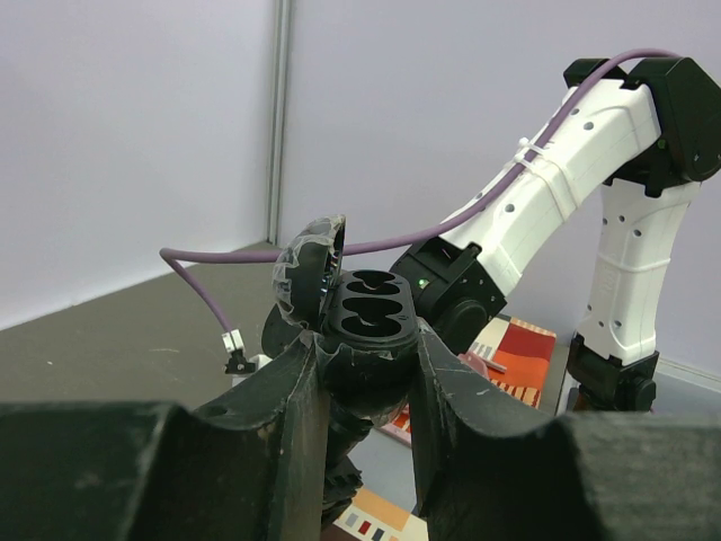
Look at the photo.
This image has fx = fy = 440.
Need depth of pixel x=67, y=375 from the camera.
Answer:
21.4 in.
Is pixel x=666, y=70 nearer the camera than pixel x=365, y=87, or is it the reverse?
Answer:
Pixel x=666, y=70.
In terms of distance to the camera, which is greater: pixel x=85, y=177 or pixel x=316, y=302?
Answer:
Pixel x=85, y=177.
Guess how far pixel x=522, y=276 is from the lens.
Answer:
33.6 in.
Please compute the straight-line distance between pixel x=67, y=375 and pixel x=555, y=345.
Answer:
29.3 in.
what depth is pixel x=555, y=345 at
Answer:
30.5 in.
